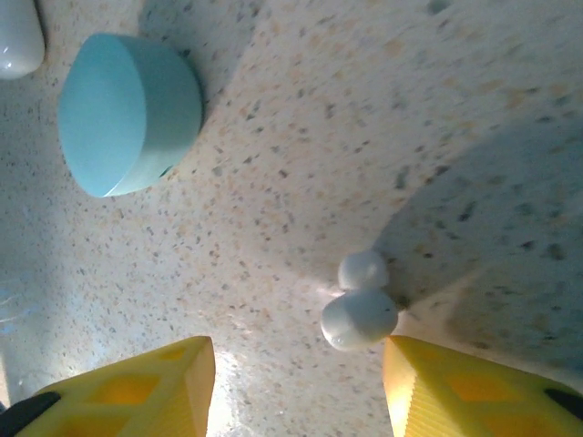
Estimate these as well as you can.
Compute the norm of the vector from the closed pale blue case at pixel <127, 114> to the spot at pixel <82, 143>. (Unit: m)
0.029 metres
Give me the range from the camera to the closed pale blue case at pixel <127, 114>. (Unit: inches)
3.9 inches
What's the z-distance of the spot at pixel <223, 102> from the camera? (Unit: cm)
11.1 centimetres
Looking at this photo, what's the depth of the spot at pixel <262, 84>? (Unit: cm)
10.1 centimetres
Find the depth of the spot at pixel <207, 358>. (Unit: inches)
3.4 inches
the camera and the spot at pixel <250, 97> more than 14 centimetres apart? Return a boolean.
false
